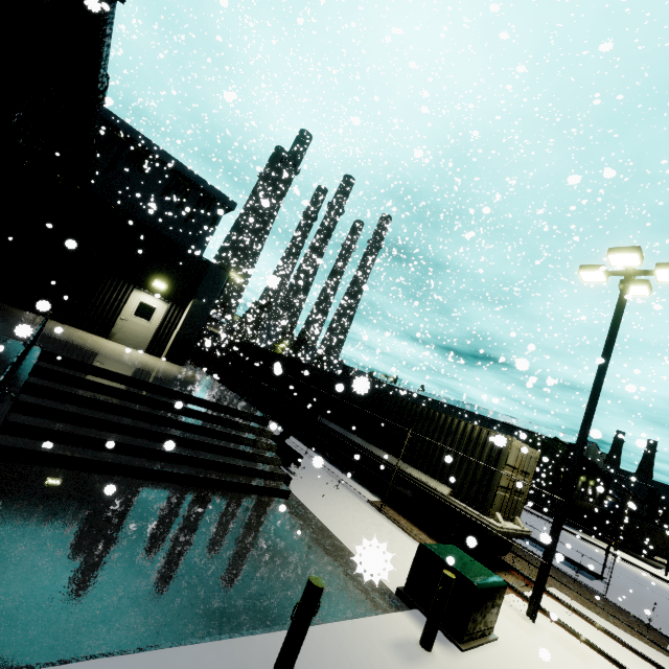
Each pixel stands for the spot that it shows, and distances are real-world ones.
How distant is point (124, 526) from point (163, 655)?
2.44 metres

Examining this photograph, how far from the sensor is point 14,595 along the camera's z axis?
11.5 feet

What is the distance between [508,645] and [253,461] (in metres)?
7.01

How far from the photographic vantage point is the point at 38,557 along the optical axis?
4.08 metres

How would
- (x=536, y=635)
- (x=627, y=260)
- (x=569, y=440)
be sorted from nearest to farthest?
(x=536, y=635) < (x=627, y=260) < (x=569, y=440)

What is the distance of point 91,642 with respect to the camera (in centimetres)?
337

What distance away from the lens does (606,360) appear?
9.32 metres

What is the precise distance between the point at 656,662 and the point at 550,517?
3143cm

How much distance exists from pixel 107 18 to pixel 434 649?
1381 centimetres

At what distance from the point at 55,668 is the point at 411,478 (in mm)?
11322

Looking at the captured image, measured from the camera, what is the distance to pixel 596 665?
24.0ft

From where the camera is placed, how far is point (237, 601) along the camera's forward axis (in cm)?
476

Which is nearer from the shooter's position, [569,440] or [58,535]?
[58,535]

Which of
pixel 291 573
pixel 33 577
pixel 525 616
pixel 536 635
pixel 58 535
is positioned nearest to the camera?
pixel 33 577

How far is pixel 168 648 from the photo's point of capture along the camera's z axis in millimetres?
3568

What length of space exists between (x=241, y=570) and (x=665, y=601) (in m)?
24.5

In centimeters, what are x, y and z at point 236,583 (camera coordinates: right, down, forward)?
(-149, 381, 511)

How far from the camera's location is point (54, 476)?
584 cm

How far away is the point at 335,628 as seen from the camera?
496 centimetres

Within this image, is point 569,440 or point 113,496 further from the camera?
point 569,440

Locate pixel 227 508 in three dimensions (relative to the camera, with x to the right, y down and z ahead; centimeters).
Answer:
(-235, 382, 734)

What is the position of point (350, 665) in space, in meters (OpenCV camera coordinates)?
(0.21, 4.36, 4.41)

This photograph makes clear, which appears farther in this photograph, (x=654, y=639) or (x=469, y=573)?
(x=654, y=639)
